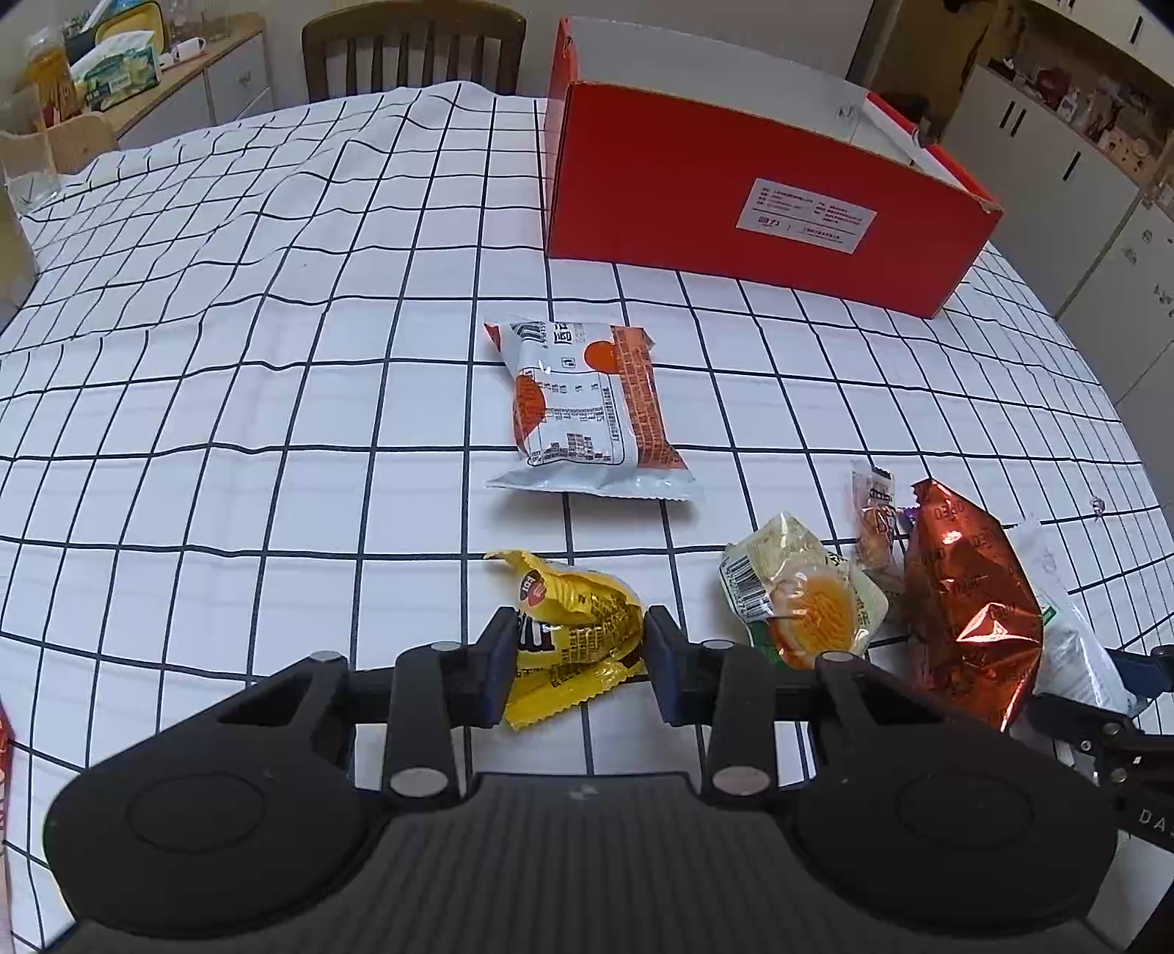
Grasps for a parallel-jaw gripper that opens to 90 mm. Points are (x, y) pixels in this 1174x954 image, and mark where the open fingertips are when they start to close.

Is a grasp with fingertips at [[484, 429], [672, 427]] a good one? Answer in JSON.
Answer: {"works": true}

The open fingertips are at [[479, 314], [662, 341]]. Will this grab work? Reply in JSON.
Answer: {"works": false, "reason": "misses"}

